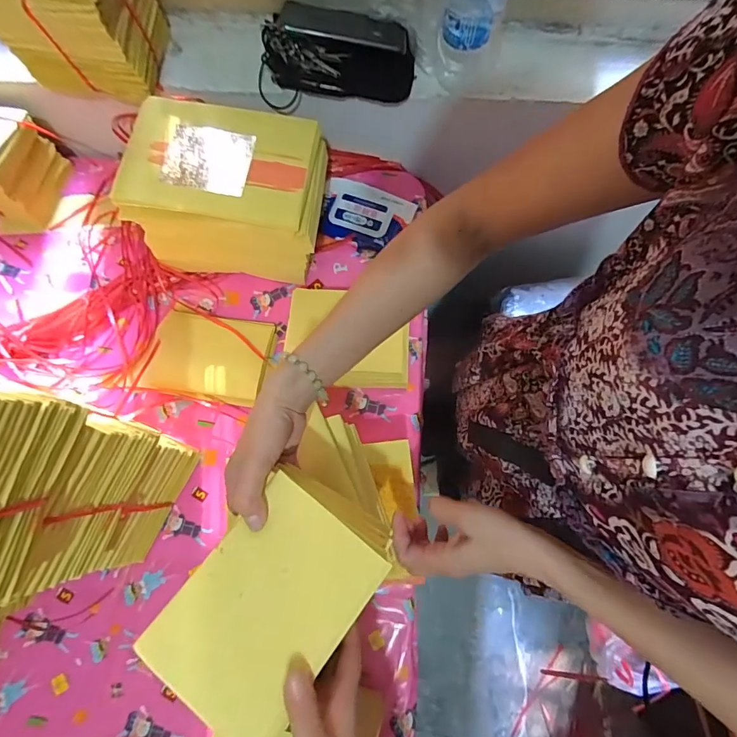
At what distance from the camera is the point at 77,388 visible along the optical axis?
0.632 meters

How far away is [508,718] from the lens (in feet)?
3.793

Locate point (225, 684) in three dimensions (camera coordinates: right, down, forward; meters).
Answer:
(-0.102, 0.224, 0.296)

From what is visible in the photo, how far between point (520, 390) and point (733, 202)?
0.276 metres

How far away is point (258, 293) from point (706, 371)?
59.3 centimetres

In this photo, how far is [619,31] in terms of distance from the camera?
1.908 ft

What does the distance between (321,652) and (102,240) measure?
2.275 ft

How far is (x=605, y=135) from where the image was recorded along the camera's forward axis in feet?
0.797

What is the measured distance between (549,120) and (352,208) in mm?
306

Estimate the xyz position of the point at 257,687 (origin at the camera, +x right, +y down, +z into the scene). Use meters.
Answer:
(-0.079, 0.228, 0.298)

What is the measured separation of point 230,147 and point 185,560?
590 mm

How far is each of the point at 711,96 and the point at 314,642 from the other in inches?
15.50

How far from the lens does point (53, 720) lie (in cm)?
52.9

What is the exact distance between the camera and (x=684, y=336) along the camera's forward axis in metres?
0.204

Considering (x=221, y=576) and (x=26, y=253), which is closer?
(x=221, y=576)

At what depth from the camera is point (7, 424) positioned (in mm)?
291

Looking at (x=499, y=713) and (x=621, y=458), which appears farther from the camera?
(x=499, y=713)

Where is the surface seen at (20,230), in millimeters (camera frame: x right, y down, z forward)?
(-581, -230, 700)

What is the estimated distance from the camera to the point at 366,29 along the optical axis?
60.4cm

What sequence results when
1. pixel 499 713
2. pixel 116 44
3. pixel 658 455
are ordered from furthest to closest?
pixel 499 713 > pixel 116 44 > pixel 658 455

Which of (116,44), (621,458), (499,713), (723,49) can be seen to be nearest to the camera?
(723,49)

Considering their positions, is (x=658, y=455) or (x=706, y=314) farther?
(x=658, y=455)

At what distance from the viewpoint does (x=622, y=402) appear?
0.811ft
